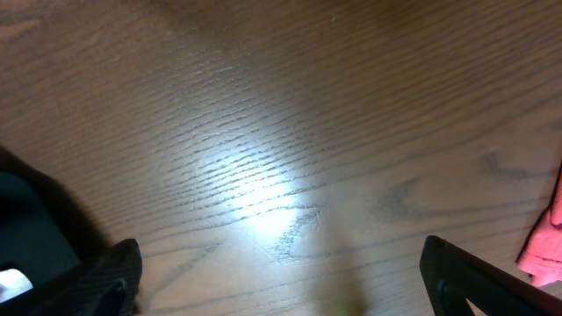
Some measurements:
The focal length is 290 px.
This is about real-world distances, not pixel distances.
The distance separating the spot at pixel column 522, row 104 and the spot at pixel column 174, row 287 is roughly 29.8 cm.
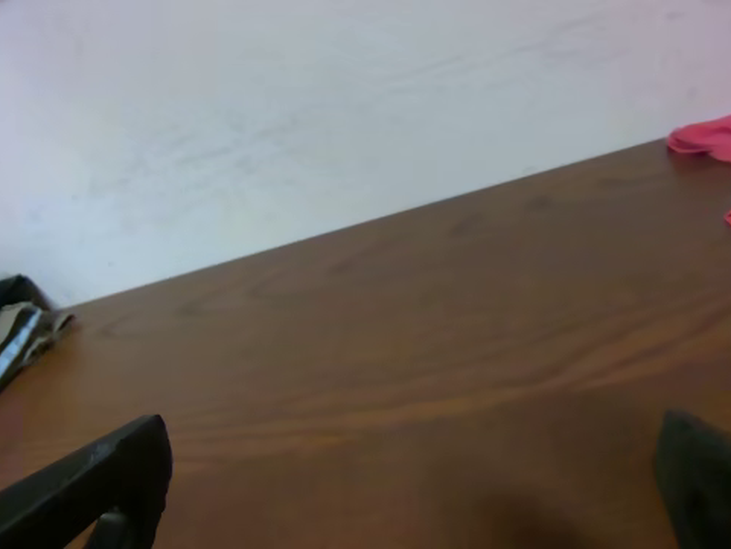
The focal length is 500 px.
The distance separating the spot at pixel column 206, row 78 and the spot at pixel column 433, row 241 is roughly 29.7 cm.
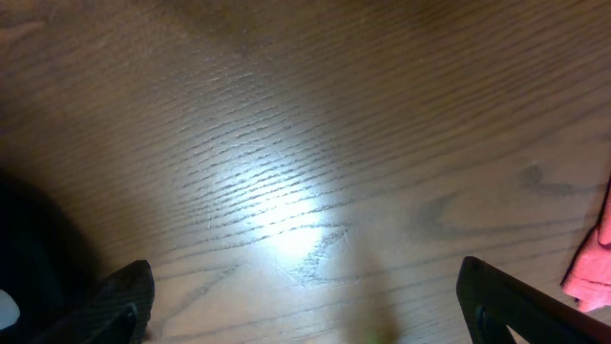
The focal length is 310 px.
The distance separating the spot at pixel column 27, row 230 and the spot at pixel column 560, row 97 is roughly 34.6 cm.
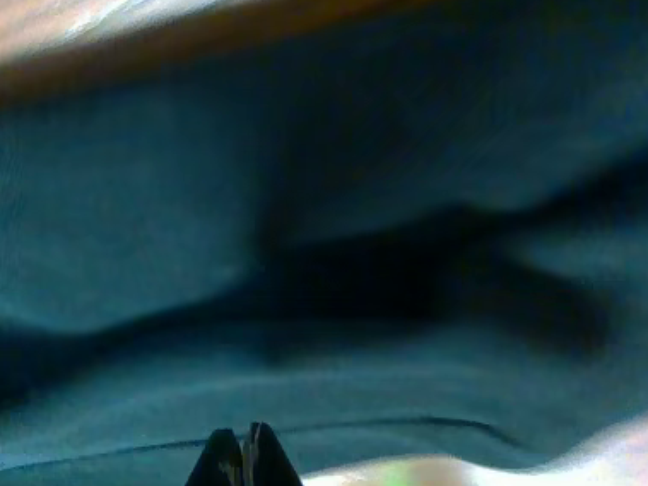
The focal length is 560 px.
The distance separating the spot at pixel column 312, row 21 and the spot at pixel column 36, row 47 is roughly 5.4 cm.
